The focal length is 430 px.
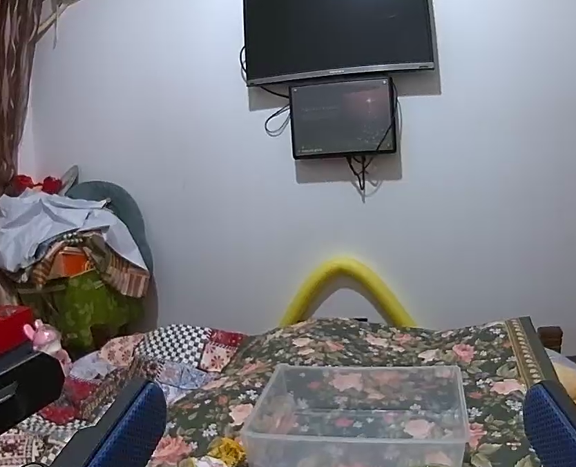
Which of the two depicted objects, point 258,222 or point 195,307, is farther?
point 195,307

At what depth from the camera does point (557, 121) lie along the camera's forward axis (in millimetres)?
1379

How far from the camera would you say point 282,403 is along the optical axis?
56.9 centimetres

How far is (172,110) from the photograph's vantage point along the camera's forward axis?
1825mm

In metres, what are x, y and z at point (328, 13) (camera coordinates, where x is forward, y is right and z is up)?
(1.494, 0.132, 0.854)

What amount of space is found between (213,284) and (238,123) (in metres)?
0.711

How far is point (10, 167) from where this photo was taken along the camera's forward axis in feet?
6.246

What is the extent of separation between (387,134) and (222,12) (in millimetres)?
917

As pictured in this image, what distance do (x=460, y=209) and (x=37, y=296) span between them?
1780 mm

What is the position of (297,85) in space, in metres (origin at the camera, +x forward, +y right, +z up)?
(1.577, 0.025, 0.568)

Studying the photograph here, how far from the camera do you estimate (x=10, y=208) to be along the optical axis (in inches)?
66.31

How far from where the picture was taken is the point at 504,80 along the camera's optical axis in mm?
1413

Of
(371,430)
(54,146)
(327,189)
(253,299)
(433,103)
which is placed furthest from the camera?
(54,146)

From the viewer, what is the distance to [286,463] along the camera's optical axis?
441 mm

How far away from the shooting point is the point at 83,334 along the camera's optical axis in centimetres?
158.3

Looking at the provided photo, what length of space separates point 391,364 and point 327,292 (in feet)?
3.234

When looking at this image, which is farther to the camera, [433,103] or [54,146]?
[54,146]

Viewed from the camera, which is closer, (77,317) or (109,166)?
(77,317)

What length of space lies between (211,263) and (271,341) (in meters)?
1.015

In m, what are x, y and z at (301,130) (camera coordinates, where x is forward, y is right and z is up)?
(1.595, 0.046, 0.394)

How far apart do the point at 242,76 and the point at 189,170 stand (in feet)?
1.531

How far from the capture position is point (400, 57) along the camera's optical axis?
4.768 ft

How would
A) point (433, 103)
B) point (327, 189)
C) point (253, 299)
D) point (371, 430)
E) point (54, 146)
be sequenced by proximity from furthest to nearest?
point (54, 146)
point (253, 299)
point (327, 189)
point (433, 103)
point (371, 430)
